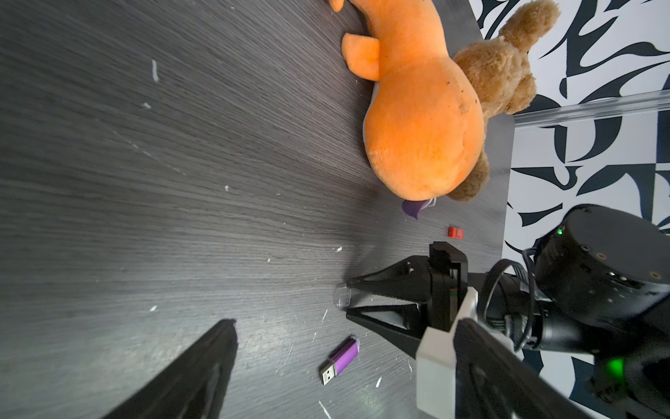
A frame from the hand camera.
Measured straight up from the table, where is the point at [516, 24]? 9.5 cm
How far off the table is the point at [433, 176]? 7.1 cm
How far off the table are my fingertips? 9.3 cm
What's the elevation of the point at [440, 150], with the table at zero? 8.0 cm
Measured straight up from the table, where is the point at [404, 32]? 4.9 cm
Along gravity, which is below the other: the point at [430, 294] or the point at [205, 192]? the point at [205, 192]
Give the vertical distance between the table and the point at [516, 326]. 12.8 cm
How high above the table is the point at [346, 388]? 0.0 cm
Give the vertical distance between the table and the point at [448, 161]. 8.3 cm
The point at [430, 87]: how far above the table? 7.2 cm
